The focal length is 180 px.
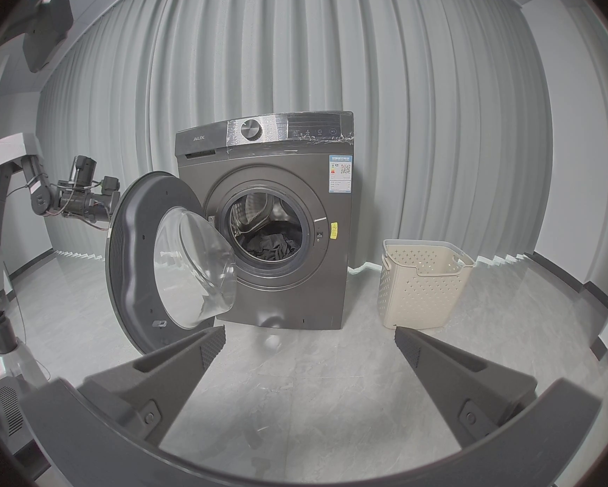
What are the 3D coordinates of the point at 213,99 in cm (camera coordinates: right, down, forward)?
(-57.1, -88.8, 87.1)

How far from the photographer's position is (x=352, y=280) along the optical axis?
1.144 meters

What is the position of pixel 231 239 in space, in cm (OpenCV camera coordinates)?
(-27.7, -1.3, 67.2)

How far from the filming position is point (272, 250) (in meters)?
0.775

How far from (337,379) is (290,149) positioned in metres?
0.788

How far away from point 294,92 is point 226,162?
664 mm

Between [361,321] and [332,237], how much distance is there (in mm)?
499

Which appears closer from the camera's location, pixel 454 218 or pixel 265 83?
pixel 265 83

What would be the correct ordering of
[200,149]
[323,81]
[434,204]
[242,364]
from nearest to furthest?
[200,149]
[242,364]
[323,81]
[434,204]

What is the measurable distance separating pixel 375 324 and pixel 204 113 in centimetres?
153.1

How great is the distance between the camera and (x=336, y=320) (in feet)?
2.443

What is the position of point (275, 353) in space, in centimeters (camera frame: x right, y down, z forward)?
(-11.9, 45.4, 68.2)

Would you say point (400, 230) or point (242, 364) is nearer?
point (242, 364)

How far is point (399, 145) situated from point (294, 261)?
3.045ft

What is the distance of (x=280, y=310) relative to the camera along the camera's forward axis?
0.743 meters

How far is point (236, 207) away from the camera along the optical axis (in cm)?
64.0

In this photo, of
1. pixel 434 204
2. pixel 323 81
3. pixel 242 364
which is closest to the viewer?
pixel 242 364

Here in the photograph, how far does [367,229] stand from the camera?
114.5 cm

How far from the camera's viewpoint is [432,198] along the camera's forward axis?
1028 millimetres

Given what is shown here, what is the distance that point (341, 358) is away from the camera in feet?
2.137

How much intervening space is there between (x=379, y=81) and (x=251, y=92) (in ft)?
2.434

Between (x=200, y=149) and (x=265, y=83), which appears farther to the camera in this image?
(x=265, y=83)

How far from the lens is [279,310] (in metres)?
0.744
